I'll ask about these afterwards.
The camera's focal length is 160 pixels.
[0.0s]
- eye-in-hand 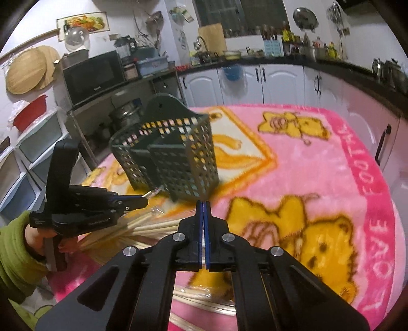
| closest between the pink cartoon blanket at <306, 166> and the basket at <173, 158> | the basket |
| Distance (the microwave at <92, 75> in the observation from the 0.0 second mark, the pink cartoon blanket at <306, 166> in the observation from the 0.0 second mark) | 111 centimetres |
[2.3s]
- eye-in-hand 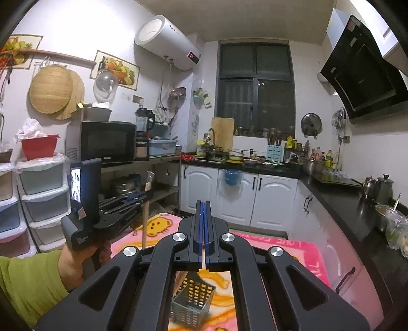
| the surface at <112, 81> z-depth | 103 centimetres |
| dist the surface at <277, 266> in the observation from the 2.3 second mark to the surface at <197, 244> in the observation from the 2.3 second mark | 4 centimetres |
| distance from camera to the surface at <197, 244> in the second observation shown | 8 centimetres |
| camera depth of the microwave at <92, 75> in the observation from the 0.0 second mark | 65 centimetres |
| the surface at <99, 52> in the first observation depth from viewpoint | 91 centimetres |
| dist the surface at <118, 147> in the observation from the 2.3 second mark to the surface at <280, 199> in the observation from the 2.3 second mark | 146 centimetres |
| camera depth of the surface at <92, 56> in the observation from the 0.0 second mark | 86 centimetres |
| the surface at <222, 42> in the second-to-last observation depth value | 146 centimetres |
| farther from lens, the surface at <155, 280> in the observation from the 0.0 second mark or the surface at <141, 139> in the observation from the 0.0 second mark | the surface at <141, 139> in the observation from the 0.0 second mark |
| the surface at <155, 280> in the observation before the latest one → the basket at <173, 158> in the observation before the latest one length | 16 centimetres |
